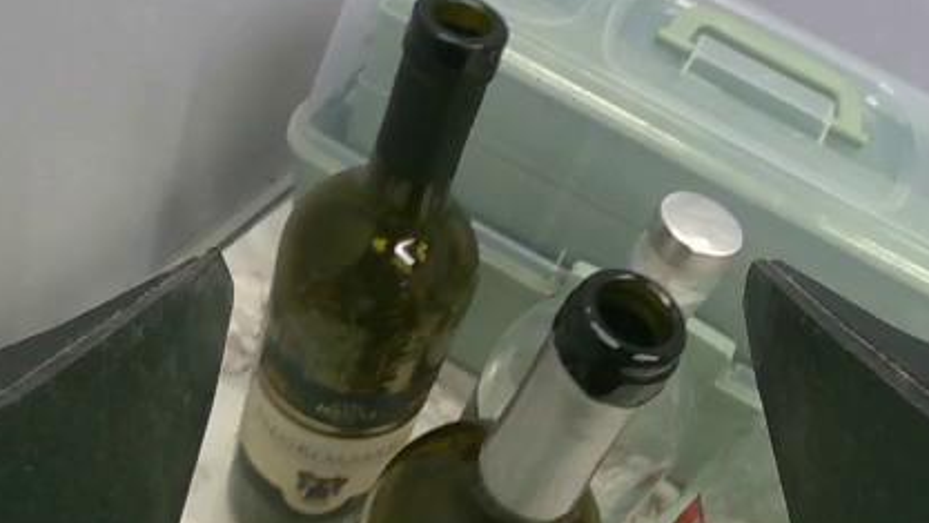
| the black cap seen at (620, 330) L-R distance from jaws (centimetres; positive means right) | +3 |
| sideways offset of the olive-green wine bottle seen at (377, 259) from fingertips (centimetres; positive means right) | -4 |
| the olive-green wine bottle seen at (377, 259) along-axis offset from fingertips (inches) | 3 |
